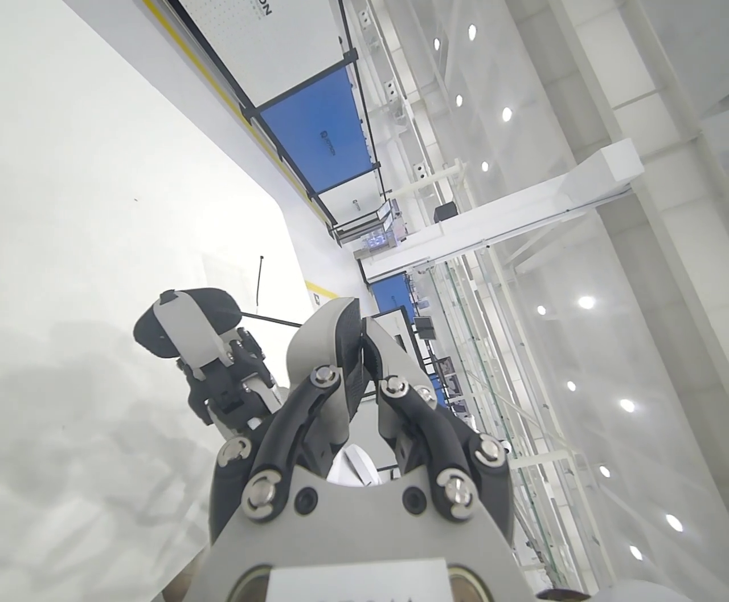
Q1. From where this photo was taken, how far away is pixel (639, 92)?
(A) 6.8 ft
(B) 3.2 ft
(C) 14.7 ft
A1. A

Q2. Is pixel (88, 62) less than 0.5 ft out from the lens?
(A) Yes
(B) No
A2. B

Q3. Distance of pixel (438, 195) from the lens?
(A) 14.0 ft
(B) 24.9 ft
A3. A

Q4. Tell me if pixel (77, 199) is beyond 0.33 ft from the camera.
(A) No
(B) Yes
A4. B

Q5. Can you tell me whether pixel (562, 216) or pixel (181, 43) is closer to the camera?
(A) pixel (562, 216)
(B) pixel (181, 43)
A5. B

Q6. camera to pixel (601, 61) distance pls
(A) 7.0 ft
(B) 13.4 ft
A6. A

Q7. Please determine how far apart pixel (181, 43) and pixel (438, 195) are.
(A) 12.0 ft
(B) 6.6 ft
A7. A

